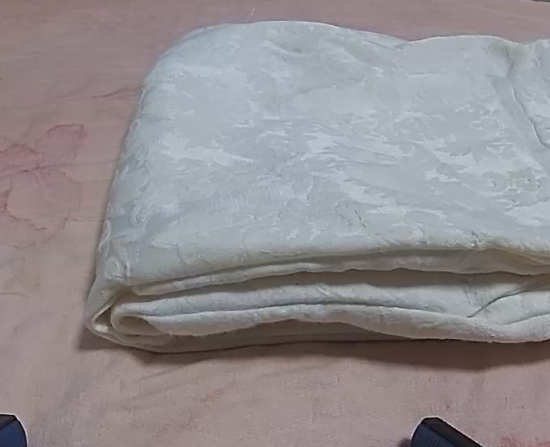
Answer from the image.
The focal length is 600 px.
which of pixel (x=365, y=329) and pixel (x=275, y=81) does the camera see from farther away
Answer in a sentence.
Given pixel (x=365, y=329) and pixel (x=275, y=81), the farther one from the lens is pixel (x=275, y=81).
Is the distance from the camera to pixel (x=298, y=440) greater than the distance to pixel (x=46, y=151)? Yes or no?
No
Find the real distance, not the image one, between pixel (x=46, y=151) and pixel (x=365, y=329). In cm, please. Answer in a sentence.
The 3D distance between pixel (x=46, y=151) and pixel (x=365, y=329) comes to 16.9 cm.
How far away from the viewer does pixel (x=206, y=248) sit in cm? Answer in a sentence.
The camera's distance to pixel (x=206, y=248) comes out to 14.8 cm.
